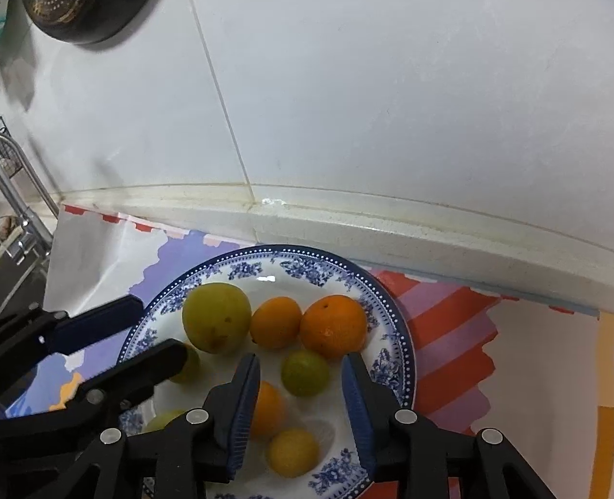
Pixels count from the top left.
Find the striped cloth and give the pixel. -> (455, 334)
How far does the larger orange at (333, 325) lie from the point of view of this shot? -> The larger orange at (333, 325) sits about 16.7 centimetres away.
Where in the image can you see a blue-patterned plate? -> (392, 329)
How far is it from the small green fruit at (305, 373) over to pixel (363, 74)? -> Estimated: 17.4 centimetres.
